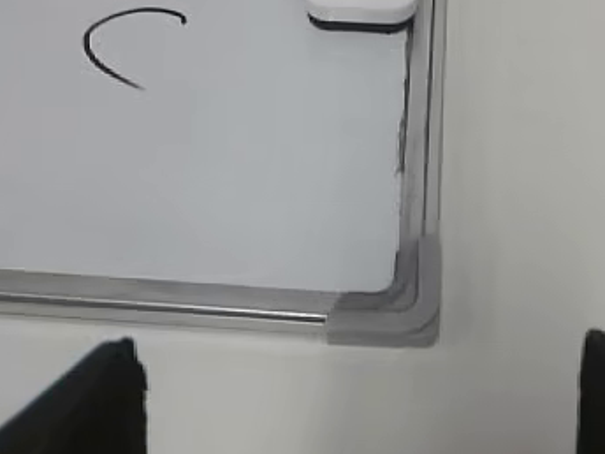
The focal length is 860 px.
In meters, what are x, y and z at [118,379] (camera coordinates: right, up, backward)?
(-0.022, -0.018, -0.106)

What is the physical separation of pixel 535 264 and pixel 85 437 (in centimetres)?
30.8

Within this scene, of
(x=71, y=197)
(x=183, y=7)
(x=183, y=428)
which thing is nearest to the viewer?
(x=183, y=428)

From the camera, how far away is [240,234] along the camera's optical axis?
39.2 cm

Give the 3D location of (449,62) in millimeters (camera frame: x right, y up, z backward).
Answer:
(75, 84, -436)

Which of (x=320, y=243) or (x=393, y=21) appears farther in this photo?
(x=393, y=21)

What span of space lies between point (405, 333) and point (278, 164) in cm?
10.6

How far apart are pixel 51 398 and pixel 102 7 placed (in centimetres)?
39.7

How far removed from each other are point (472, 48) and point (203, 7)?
14.3 cm

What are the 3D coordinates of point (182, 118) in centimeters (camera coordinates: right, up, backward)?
(-5.8, 5.3, -42.6)

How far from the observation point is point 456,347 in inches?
14.23

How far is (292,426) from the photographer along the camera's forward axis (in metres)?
0.350

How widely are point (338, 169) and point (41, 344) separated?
15.1 cm

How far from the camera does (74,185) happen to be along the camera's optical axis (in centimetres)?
41.1

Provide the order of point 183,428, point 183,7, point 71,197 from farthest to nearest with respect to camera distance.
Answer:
1. point 183,7
2. point 71,197
3. point 183,428

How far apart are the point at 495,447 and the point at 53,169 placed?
9.32 inches

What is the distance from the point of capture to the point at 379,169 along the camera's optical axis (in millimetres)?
404

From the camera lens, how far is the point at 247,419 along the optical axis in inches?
13.91

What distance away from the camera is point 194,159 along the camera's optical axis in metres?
0.414

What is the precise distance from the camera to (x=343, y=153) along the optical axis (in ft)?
1.345

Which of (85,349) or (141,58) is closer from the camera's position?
(85,349)

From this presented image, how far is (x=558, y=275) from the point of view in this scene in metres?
0.374

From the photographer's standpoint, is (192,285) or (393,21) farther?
(393,21)
